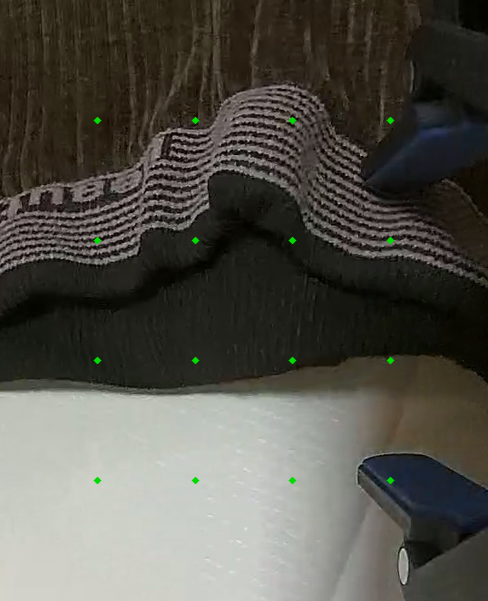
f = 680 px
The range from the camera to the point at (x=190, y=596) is 19.1 centimeters.
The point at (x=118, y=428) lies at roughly 20.8 centimeters from the camera.
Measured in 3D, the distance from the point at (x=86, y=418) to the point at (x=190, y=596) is 6.6 centimeters.
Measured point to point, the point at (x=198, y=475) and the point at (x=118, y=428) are 3.0 centimeters apart.
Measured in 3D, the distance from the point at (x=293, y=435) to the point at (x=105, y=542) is 6.8 centimeters.
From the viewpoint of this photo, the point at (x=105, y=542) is 19.9 centimeters away.
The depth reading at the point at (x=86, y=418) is 21.1 centimeters.
